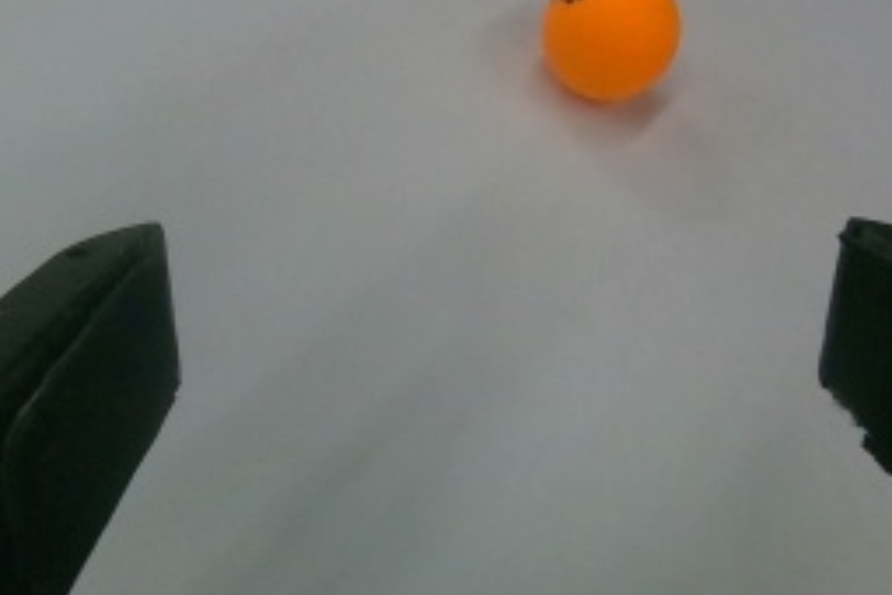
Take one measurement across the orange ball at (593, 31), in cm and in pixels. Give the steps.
Physical size ≈ 3.8 cm
Endpoints: (543, 31), (680, 31)
Apparent size = 680 - 543 = 137 px
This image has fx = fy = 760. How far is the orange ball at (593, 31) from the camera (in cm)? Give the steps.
Depth = focal length * physical size / apparent size = 760 * 3.8 / 137 = 21.1 cm
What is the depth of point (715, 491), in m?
0.171
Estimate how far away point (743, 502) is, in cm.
17.1
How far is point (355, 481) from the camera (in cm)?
16.3
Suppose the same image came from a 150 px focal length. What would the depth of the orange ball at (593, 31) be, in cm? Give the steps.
Depth = focal length * physical size / apparent size = 150 * 3.8 / 137 = 4.2 cm
